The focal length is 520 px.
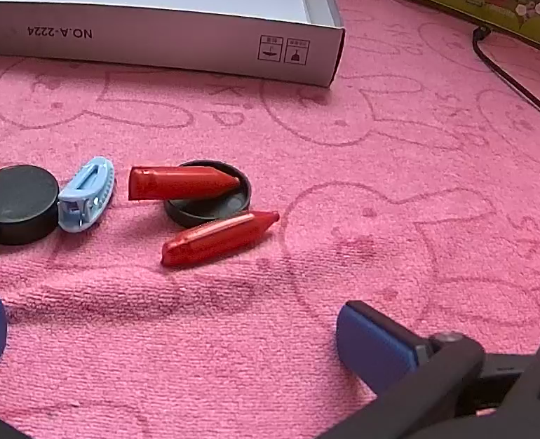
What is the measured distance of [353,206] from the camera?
213 mm

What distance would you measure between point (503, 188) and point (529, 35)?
24.1 centimetres

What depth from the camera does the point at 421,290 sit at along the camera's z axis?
7.30 inches

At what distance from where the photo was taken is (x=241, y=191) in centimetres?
20.1

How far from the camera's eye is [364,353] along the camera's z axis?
0.126m

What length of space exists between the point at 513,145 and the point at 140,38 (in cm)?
21.4

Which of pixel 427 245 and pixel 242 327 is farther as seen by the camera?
pixel 427 245

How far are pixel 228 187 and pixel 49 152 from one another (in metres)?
0.080

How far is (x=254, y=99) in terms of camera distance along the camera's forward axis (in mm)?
262

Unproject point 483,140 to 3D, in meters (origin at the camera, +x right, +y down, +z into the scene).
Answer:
(0.119, -0.041, 0.271)

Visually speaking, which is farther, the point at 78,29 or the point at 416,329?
the point at 78,29

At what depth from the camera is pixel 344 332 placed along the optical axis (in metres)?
0.147

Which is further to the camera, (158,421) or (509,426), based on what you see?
(158,421)

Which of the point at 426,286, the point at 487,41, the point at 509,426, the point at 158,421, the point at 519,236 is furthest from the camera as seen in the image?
the point at 487,41

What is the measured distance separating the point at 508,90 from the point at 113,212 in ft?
0.904

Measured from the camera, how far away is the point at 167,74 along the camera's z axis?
0.878ft

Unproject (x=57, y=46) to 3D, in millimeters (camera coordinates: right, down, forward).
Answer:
(-114, -94, 257)

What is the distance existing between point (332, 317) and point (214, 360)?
1.66 inches

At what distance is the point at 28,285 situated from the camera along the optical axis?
15.8 centimetres

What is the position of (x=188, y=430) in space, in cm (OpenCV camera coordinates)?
(-2.1, 5.8, 13.5)

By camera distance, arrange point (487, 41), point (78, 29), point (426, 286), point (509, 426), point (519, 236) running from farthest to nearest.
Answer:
1. point (487, 41)
2. point (78, 29)
3. point (519, 236)
4. point (426, 286)
5. point (509, 426)

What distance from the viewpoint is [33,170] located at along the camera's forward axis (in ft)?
0.604

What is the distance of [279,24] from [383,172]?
0.092m
